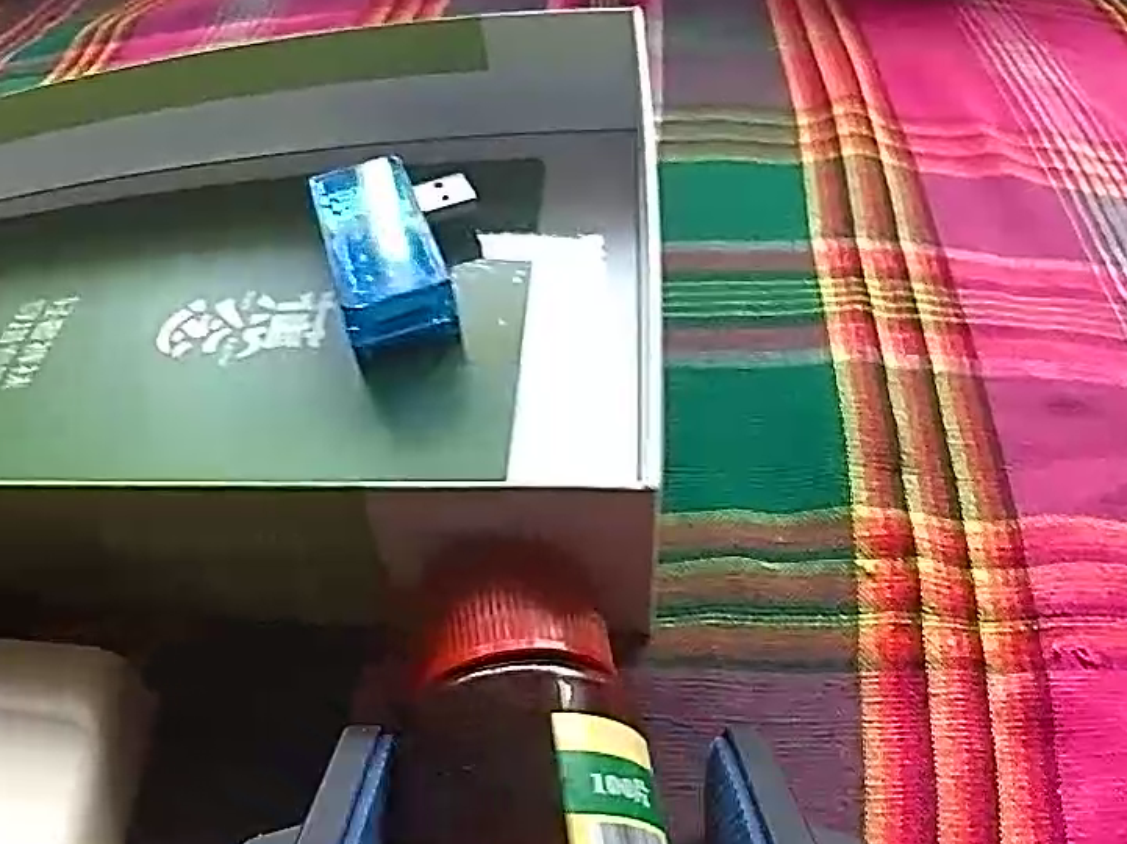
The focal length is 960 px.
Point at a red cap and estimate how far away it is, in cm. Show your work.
Pixel: (485, 602)
Edges: (424, 620), (595, 609)
Size in pixels = sqrt((595 - 424)^2 + (620 - 609)^2) = 171 px
Actual size ≈ 2.2 cm
Distance = focal length * actual size / size in pixels = 960 * 2.2 / 171 = 12.4 cm
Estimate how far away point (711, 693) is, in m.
0.138
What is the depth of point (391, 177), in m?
0.198
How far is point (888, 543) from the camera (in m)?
0.151
